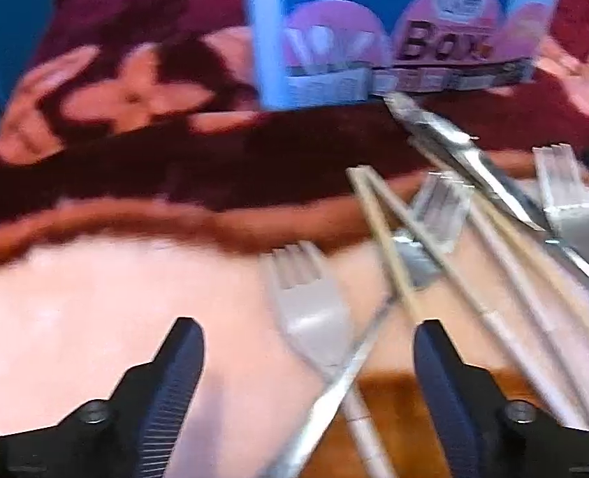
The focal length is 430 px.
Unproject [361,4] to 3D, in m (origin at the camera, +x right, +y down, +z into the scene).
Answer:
(0.030, -0.109, 0.177)

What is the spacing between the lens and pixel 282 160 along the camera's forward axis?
209mm

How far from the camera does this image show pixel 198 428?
143 mm

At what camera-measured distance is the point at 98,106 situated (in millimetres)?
258

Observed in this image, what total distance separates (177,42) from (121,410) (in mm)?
272

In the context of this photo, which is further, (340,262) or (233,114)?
(233,114)

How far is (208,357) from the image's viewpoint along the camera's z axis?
15.8cm

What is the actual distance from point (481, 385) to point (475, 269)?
0.095 m

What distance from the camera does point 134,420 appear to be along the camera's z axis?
0.253ft

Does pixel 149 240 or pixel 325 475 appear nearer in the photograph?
pixel 325 475

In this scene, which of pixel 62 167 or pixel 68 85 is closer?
pixel 62 167

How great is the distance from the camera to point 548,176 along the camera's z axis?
0.184 meters

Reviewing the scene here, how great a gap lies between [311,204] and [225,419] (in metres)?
0.099

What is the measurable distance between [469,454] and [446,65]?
0.207 m

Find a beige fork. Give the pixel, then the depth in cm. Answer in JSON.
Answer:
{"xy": [309, 310], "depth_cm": 16.3}

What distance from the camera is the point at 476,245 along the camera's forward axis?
177mm

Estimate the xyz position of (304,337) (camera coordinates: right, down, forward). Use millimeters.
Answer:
(3, 37, 158)

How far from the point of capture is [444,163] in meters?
0.199

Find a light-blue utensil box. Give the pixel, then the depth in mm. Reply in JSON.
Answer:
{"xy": [391, 4], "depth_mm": 177}
